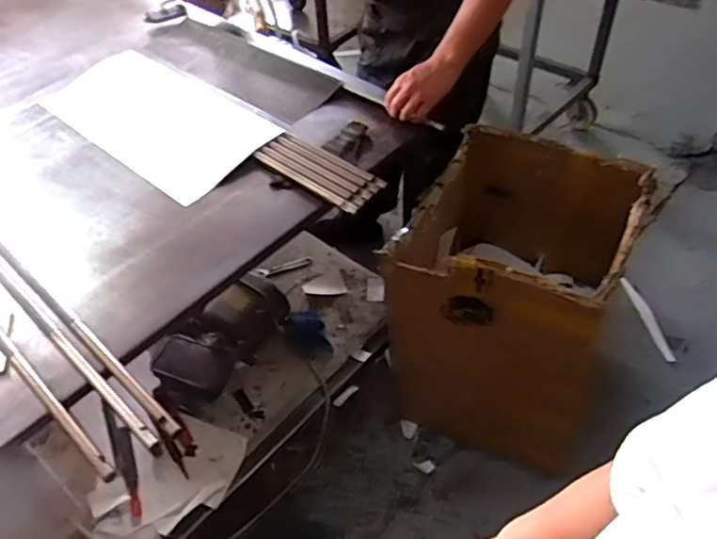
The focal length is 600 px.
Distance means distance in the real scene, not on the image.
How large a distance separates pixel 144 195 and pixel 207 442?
2.132 ft

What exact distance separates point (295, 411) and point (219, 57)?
2.941 ft

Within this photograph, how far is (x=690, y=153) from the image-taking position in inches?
93.73

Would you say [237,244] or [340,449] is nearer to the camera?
[237,244]

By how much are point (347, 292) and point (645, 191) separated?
0.844 meters

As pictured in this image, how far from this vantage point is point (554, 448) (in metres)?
1.442

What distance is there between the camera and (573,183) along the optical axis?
1.388m

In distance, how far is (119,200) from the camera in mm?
1100

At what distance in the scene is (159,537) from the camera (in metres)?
1.310

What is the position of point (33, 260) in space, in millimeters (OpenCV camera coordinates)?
(-545, -15, 1000)

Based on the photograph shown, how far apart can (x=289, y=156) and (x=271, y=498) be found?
0.947 metres

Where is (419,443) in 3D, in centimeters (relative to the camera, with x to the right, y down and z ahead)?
(16.5, 47.1, 161.8)

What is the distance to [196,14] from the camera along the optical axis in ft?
5.624

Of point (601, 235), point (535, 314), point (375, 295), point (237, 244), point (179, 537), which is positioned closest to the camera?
point (237, 244)

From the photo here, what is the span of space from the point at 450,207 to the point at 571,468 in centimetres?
72.1

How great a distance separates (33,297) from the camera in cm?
94.2

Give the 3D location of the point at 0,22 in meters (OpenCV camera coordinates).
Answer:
(-1.070, -0.738, 1.782)

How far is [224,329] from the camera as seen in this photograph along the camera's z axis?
157.7 cm

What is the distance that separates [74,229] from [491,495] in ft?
3.757

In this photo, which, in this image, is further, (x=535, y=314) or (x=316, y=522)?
(x=316, y=522)

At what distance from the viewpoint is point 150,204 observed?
1.091 meters

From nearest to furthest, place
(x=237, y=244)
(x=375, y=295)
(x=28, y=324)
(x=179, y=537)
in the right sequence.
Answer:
(x=28, y=324) → (x=237, y=244) → (x=179, y=537) → (x=375, y=295)

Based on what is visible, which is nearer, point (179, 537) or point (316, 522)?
point (179, 537)
